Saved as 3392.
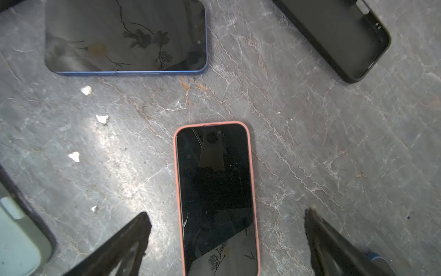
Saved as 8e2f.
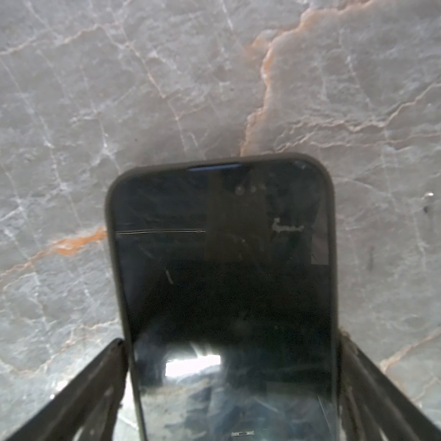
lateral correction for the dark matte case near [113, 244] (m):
left: 0.038
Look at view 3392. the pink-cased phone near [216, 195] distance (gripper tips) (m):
0.061
